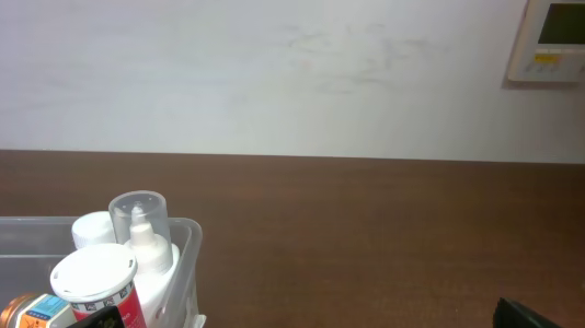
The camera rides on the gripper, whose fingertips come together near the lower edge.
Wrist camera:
<question>On which side, left or right, of the fingers is the container at <7, 250>?</question>
<answer>Left</answer>
<question>Distance the end effector must still advance to draw level with the container at <7, 250>, in inches? No need to be exact.</question>
<answer>6 in</answer>
